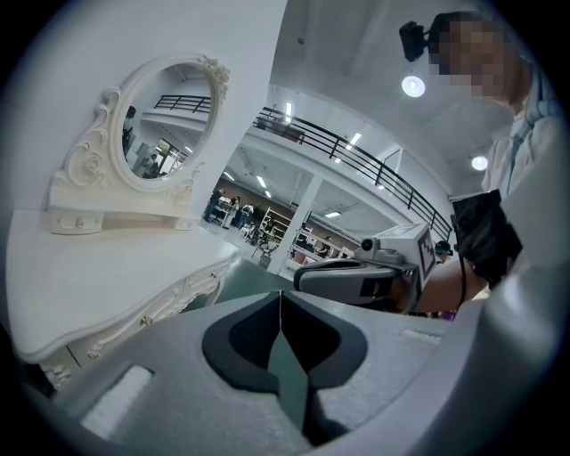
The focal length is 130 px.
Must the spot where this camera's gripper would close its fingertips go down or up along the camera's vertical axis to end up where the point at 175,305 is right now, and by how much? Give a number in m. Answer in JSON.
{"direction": "down", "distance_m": 0.238}

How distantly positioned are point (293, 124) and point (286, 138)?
678mm

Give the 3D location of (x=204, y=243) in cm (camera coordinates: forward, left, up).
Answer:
(68.0, 43.6, -9.4)

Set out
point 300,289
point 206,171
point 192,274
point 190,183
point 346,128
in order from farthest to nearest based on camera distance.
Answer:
point 346,128, point 206,171, point 190,183, point 192,274, point 300,289

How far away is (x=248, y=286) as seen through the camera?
1.954 meters

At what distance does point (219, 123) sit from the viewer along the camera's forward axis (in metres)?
0.633

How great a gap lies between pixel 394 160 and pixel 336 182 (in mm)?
2636

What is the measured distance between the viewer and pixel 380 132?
3014mm

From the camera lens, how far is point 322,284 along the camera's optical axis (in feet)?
0.371

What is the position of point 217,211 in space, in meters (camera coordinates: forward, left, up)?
(5.295, 2.747, 0.632)

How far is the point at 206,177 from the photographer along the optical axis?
0.812 meters

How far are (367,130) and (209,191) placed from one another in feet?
15.285

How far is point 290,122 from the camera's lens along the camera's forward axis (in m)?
2.936

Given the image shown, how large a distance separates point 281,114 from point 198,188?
3536mm

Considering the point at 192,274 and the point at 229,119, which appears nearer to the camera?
the point at 192,274

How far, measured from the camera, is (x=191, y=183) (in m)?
0.691

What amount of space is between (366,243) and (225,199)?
5.900 metres

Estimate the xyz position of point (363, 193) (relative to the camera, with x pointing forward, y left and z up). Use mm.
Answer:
(2796, -1854, 761)

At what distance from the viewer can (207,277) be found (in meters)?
0.569

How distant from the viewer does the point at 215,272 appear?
62.0cm

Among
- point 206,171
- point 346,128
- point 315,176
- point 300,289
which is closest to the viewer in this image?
point 300,289

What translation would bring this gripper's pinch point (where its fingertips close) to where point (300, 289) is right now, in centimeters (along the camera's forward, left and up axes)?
(0.6, -0.8, -0.4)

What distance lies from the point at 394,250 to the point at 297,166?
9.782 ft

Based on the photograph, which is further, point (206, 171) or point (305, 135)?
point (305, 135)

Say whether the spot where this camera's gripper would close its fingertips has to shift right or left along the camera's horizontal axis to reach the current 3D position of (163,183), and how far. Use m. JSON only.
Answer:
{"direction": "left", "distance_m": 0.587}

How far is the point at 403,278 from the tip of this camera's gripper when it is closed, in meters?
0.129

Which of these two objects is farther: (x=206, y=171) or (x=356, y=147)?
(x=356, y=147)
